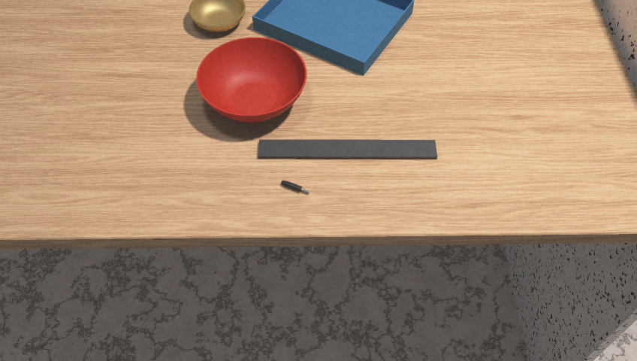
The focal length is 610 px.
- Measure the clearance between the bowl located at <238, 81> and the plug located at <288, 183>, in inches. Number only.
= 4.0
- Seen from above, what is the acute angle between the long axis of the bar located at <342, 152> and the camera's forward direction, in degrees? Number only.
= 90
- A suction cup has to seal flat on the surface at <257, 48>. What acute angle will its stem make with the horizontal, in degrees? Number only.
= 26
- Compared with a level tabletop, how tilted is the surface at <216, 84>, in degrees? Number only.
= 46
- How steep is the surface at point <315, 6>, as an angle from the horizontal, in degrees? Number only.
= 0
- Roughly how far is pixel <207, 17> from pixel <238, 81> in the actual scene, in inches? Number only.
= 7.1
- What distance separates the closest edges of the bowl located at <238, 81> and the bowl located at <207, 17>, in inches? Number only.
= 3.0
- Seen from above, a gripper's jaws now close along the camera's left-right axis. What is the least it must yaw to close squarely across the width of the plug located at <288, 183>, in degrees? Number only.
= 66
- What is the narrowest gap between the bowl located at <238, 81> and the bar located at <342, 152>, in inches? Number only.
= 1.1
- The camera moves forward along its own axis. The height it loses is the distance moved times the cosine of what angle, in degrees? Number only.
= 36
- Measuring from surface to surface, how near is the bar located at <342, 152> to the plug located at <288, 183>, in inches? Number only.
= 1.7
